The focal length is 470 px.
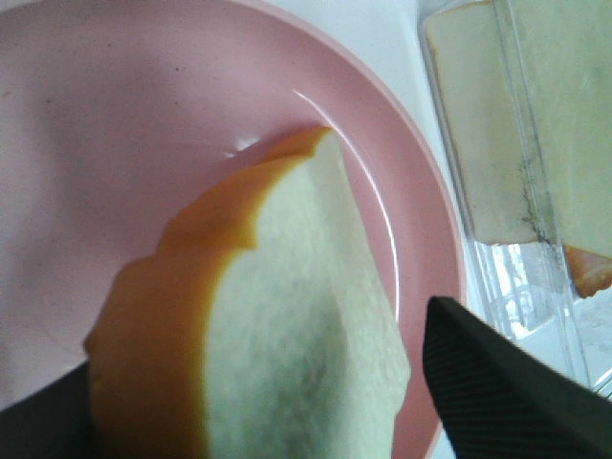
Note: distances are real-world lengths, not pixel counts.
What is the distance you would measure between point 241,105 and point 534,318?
19.7cm

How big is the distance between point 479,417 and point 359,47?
0.156m

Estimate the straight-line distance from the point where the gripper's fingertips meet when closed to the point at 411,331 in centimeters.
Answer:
9.7

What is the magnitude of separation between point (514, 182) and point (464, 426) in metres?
0.127

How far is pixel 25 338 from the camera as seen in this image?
14.3 cm

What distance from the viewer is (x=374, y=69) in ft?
0.677

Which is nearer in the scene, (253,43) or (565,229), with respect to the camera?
(253,43)

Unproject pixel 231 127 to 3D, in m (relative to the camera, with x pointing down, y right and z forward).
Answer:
(-0.029, -0.026, 0.170)

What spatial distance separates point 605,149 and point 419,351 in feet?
0.344

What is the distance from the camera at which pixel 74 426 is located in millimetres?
67

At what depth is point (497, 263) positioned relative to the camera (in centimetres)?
23.3

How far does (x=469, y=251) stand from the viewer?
239mm

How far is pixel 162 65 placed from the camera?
0.500 feet

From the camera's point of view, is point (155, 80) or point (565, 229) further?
point (565, 229)

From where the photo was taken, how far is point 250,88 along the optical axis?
0.168 m

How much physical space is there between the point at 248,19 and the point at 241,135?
40mm

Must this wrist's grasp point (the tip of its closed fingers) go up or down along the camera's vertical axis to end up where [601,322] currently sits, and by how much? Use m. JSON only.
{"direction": "down", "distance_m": 0.029}

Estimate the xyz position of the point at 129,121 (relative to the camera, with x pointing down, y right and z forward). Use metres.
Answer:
(-0.028, -0.056, 0.153)

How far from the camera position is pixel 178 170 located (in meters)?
0.163

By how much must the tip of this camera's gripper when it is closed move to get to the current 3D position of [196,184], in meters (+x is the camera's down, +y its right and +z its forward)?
(-0.040, -0.038, 0.045)

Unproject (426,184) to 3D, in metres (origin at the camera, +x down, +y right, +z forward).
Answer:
(-0.010, 0.048, 0.187)

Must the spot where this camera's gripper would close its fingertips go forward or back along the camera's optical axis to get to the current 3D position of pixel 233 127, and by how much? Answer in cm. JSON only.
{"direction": "forward", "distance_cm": 4.9}

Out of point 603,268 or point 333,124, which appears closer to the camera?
point 333,124

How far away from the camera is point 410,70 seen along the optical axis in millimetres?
216

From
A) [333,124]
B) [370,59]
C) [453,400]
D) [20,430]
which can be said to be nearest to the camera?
[20,430]

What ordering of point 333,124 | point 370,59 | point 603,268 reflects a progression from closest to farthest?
point 333,124
point 370,59
point 603,268
